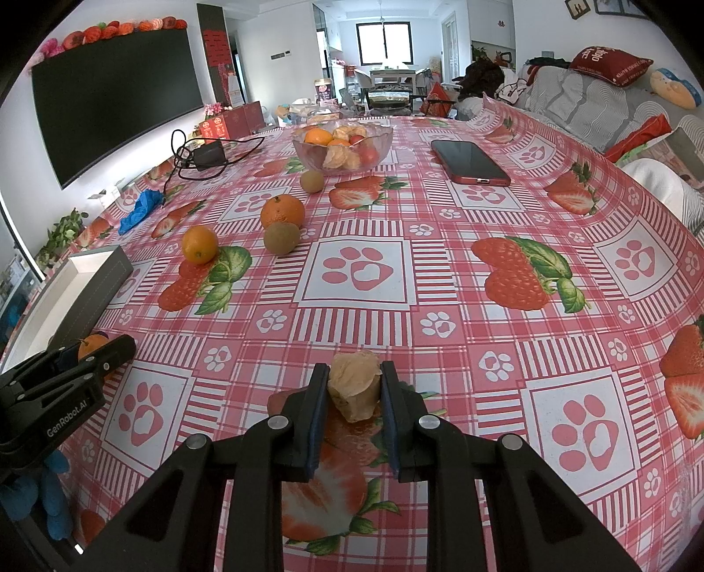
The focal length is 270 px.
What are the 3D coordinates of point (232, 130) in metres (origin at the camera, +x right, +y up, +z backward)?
(-1.145, 1.594, -1.986)

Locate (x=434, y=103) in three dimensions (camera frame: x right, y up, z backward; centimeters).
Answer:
(69.3, 170.4, -182.4)

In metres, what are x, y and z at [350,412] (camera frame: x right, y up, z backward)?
(-0.002, -0.047, -0.107)

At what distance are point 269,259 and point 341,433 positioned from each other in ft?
0.47

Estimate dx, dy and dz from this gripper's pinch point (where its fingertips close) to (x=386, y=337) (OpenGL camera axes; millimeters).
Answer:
(16, 17, -15)

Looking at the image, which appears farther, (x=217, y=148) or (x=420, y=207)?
(x=217, y=148)

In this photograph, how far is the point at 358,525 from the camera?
8.2 centimetres

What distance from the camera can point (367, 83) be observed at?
13.876 feet

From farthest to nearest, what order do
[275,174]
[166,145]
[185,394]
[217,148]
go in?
1. [166,145]
2. [217,148]
3. [275,174]
4. [185,394]

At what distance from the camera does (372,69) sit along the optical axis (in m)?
4.12

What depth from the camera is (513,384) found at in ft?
0.38

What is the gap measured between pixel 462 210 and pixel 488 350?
148 millimetres

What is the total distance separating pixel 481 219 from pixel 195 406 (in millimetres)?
256

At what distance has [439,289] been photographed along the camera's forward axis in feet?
0.54

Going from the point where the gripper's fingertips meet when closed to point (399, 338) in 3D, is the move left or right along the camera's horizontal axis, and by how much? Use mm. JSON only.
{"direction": "right", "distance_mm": 23}

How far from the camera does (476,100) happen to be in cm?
167.2

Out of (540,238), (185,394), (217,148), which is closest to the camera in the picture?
(185,394)

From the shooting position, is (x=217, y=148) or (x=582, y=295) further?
(x=217, y=148)

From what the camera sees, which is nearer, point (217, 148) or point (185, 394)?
point (185, 394)

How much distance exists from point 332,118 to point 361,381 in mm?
992

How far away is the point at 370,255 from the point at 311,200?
4.60 inches

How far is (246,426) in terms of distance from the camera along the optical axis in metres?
0.11

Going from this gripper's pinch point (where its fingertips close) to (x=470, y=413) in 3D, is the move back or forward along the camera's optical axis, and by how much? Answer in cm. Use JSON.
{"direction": "back", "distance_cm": 1.9}

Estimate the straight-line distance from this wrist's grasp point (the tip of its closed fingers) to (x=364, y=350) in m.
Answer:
0.01

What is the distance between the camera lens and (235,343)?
150mm

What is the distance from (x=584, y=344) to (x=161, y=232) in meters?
0.44

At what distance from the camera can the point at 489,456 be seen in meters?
0.06
